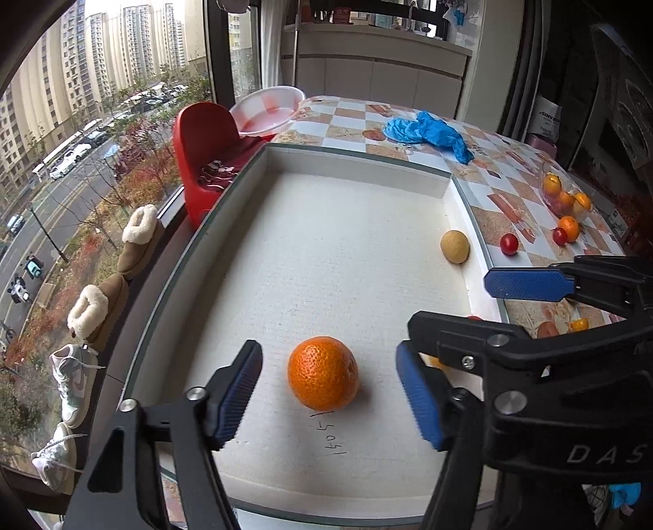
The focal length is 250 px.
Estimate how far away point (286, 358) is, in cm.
13.9
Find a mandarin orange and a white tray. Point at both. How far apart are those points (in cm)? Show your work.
Mandarin orange: pixel (323, 373), depth ≈ 10.1 cm
White tray: pixel (359, 161), depth ≈ 24.3 cm
Gap across the image ≈ 16.7 cm
Depth gap = 24.3 - 10.1 = 14.2 cm
Straight-line distance = sqrt(gap across the image^2 + depth gap^2) = sqrt(16.7^2 + 14.2^2) = 21.9 cm
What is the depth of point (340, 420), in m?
0.120
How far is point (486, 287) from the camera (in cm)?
13.6
